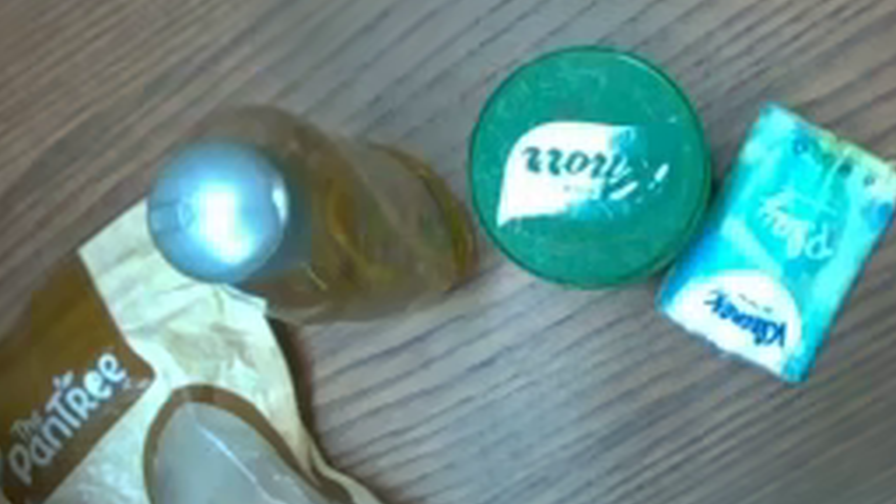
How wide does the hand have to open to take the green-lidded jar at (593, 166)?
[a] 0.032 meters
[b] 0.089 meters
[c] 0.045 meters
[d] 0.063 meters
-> [d]
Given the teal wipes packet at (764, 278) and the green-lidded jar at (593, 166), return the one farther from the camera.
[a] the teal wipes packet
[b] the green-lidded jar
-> [a]
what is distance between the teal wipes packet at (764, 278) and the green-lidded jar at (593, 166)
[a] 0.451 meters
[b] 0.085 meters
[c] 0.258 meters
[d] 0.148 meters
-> [b]
